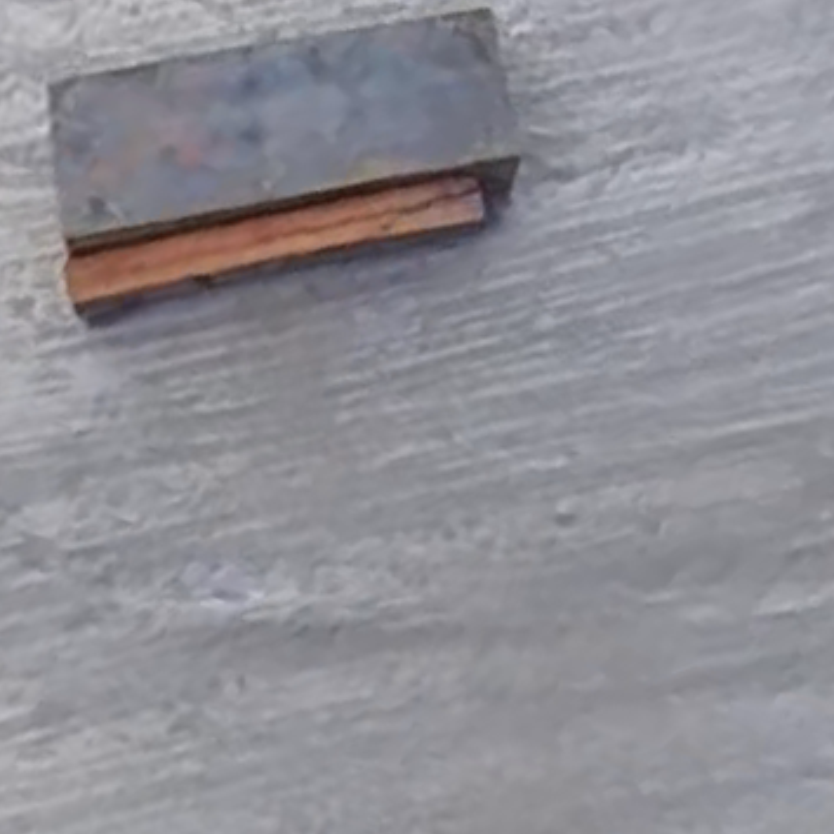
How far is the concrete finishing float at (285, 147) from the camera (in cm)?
126.3
